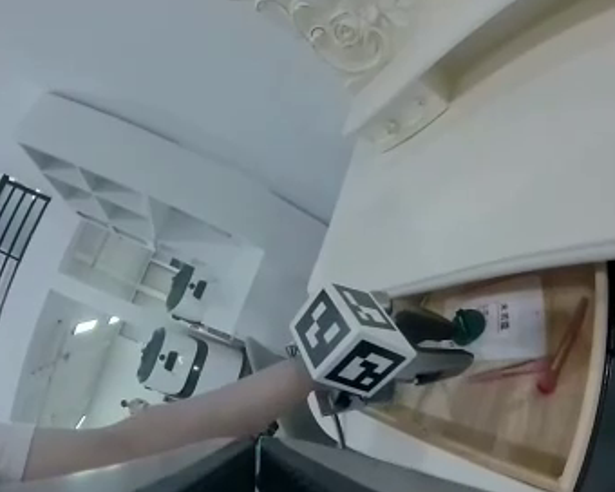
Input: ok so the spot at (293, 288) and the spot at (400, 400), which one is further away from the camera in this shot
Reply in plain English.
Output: Ranking the spot at (293, 288) and the spot at (400, 400) by depth, the farther comes out as the spot at (293, 288).
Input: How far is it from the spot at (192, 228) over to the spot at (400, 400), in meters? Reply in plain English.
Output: The spot at (400, 400) lies at a distance from the spot at (192, 228) of about 1.530m.
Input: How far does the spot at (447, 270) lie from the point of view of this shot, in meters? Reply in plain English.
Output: Measured from the camera, the spot at (447, 270) is 0.293m away.
